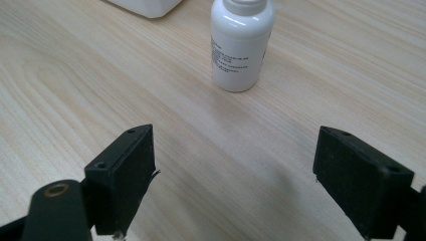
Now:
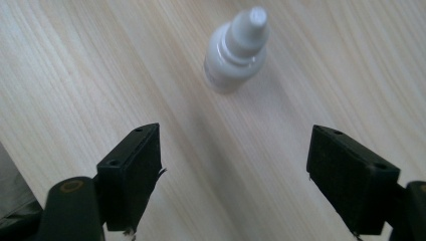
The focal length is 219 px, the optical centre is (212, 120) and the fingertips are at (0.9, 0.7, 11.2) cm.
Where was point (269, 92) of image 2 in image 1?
[291, 76]
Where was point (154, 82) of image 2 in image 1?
[165, 105]
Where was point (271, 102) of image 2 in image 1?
[299, 83]
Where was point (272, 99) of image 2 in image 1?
[298, 80]
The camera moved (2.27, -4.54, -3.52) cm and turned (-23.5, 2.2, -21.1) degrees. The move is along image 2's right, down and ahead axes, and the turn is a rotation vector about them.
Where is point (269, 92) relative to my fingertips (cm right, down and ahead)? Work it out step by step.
In image 1: (291, 76)
Lens distortion: small
With the camera's turn undone = (291, 76) rotated by (23.5, -2.2, 21.1) degrees = (323, 9)
Parallax in y = 9 - 92 = -83 px
Pixels from centre = 9 - 120 = -111 px
Depth = (focal length · move down - pixels from centre · move ahead) / parallax = (219 · (-4.54) - (-111) · (-3.52)) / (-83) = (-994.26 - 390.72) / (-83) = -1384.98 / (-83) = 16.7 cm
Right of the camera = (x - centre x) · depth / focal length = (269 - 212) · 16.7 / 219 = 4.3 cm
Down from the camera = (y - centre y) · depth / focal length = (92 - 120) · 16.7 / 219 = -2.1 cm
From the fingertips = (right, down, depth) - fingertips = (4.3, -2.1, 16.7) - (0.9, 0.7, 11.2) = (3.4, -2.8, 5.5) cm
Between the fingers? no
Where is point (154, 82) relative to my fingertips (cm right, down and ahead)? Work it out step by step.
In image 1: (165, 105)
Lens distortion: small
With the camera's turn undone = (165, 105) rotated by (23.5, -2.2, 21.1) degrees = (177, -13)
Parallax in y = -13 - 82 = -95 px
Pixels from centre = -13 - 120 = -133 px
Depth = (focal length · move down - pixels from centre · move ahead) / parallax = (219 · (-4.54) - (-133) · (-3.52)) / (-95) = (-994.26 - 468.16) / (-95) = -1462.42 / (-95) = 15.4 cm
Right of the camera = (x - centre x) · depth / focal length = (154 - 212) · 15.4 / 219 = -4.1 cm
Down from the camera = (y - centre y) · depth / focal length = (82 - 120) · 15.4 / 219 = -2.7 cm
From the fingertips = (right, down, depth) - fingertips = (-4.1, -2.7, 15.4) - (0.9, 0.7, 11.2) = (-5.0, -3.4, 4.2) cm
Between the fingers? no
